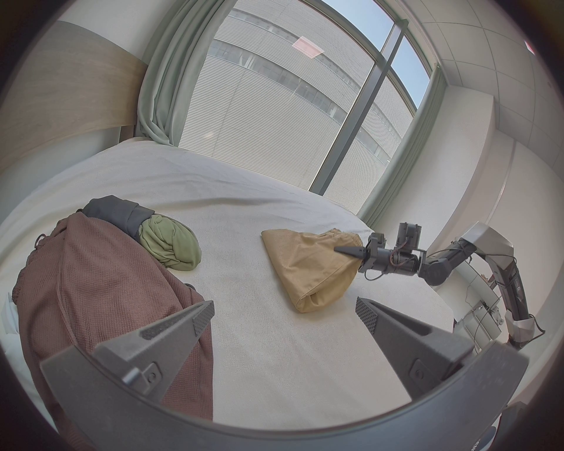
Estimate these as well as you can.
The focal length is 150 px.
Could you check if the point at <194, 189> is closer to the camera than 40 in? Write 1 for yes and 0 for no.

1

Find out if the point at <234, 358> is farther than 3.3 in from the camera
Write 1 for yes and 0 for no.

1

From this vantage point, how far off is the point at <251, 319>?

It's 22.2 cm away.

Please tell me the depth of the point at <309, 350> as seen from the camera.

About 20.9 cm.

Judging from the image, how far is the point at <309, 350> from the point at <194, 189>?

Just about 54.1 cm.

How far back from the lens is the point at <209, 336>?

Estimated at 16.8 cm.

